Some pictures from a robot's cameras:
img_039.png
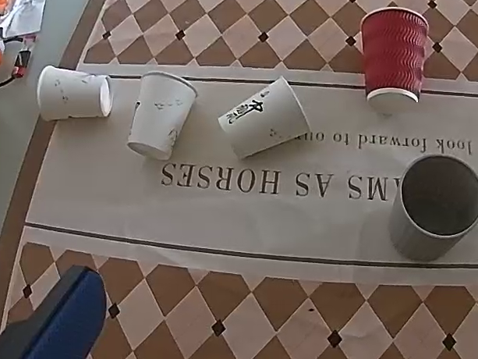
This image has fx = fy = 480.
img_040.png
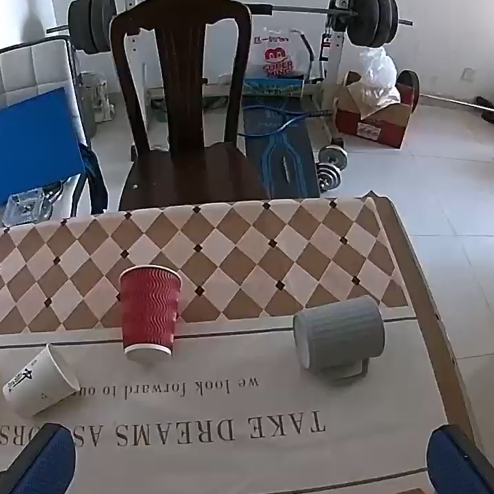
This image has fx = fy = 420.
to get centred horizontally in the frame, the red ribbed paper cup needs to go right.
